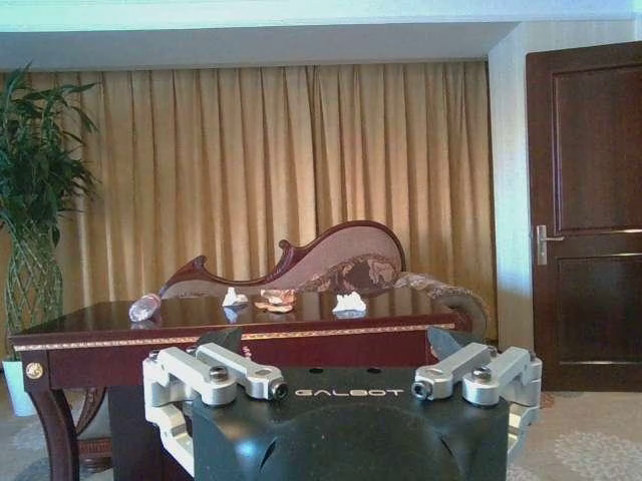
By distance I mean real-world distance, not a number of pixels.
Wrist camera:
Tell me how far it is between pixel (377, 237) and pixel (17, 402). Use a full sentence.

A straight line from pixel (377, 237) to pixel (17, 402) would be 2.45 m long.

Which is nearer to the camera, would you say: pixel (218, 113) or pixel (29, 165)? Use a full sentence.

Checking pixel (218, 113) against pixel (29, 165), the one with less depth is pixel (29, 165).

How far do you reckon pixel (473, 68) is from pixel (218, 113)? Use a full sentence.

In the real scene, pixel (473, 68) and pixel (218, 113) are separated by 2.14 m, point to point.

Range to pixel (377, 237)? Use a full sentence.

Looking through the camera, pixel (377, 237) is about 2.64 m away.

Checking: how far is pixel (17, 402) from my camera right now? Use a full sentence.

Seen from the camera, pixel (17, 402) lies at a depth of 2.35 m.

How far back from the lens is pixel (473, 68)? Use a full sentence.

The distance from the camera to pixel (473, 68) is 3.24 m.

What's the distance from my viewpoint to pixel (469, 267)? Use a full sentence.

The camera sees pixel (469, 267) at a depth of 3.28 m.

